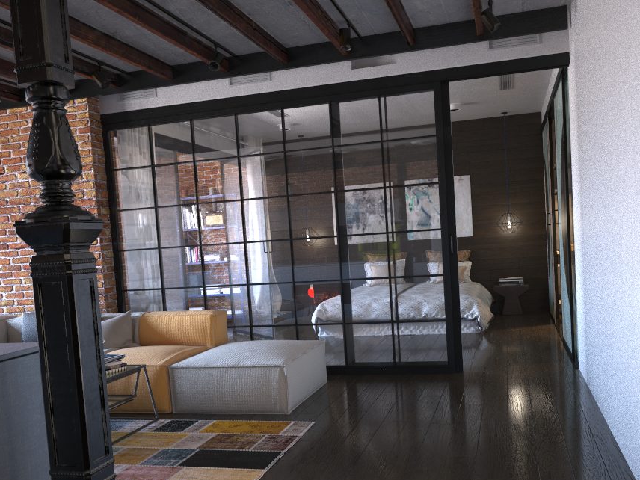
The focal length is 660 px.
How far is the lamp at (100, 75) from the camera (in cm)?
538.7
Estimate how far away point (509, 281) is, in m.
9.095
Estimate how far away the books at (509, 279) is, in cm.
911.3
